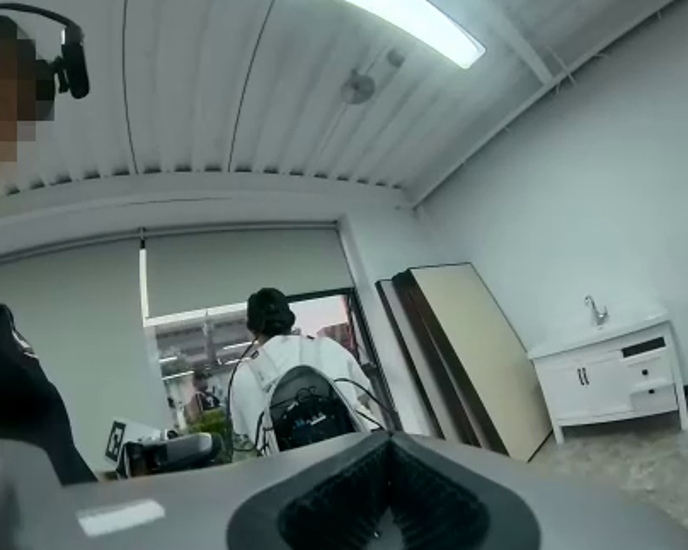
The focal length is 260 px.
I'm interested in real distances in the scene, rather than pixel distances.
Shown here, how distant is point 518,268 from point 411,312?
117.9cm

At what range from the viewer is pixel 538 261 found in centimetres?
198.9

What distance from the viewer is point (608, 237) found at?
4.677ft

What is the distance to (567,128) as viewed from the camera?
5.348 feet

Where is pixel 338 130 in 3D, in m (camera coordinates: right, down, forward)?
(-0.082, -1.253, 2.152)

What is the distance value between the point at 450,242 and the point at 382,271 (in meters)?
0.990

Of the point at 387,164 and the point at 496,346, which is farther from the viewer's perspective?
the point at 387,164

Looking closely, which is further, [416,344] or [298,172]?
[298,172]

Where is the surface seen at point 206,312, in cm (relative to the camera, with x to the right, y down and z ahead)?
(-113.2, 28.3, 205.3)

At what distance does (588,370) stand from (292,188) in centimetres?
291.8

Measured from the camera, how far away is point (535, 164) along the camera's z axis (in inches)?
76.40

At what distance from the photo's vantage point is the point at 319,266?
8.661 ft

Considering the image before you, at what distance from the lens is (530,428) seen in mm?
1547

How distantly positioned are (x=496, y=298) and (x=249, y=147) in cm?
274.3

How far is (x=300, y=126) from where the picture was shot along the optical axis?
6.654 ft

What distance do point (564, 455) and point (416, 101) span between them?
3112mm

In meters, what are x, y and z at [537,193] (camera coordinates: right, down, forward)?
(1.745, -0.822, 1.958)

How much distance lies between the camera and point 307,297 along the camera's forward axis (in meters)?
2.462

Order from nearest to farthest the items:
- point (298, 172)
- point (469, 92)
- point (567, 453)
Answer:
1. point (567, 453)
2. point (469, 92)
3. point (298, 172)

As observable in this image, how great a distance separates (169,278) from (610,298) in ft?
11.874

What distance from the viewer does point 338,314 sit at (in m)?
2.587

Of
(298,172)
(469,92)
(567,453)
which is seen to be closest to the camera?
(567,453)
